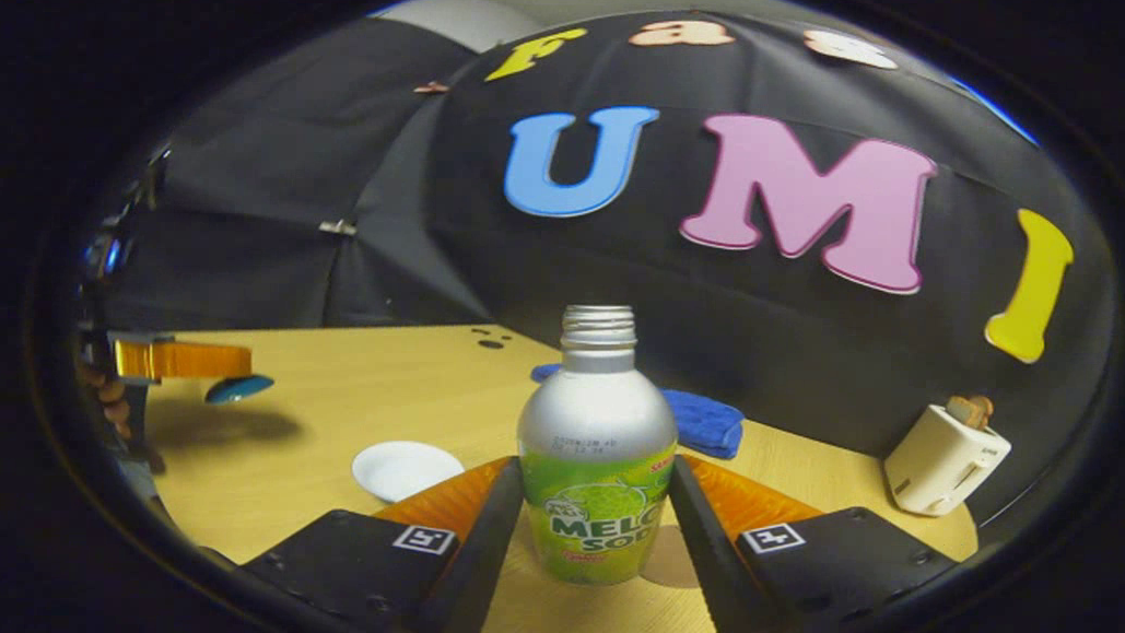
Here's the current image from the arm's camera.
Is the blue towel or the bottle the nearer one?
bottle
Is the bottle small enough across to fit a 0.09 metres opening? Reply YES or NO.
YES
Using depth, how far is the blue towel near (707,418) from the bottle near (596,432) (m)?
0.403
